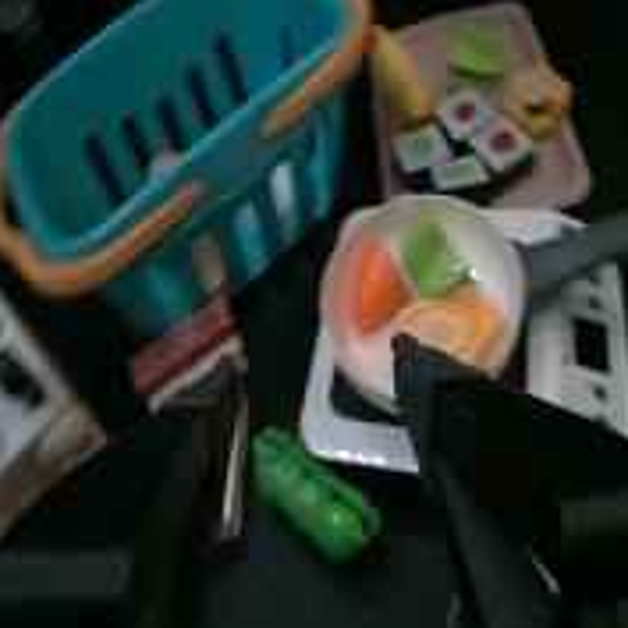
viewer distance to the small green vegetable seen at x=314, y=491 = 308 mm
proximity winner the spot at x=604, y=122 vs the spot at x=597, y=370 = the spot at x=597, y=370
more remote of the spot at x=118, y=186 and the spot at x=388, y=565 = the spot at x=118, y=186
the spot at x=285, y=299 behind the spot at x=537, y=271 (depth) = 100 mm
true distance the small green vegetable seen at x=314, y=491 to the spot at x=604, y=122 = 319 mm
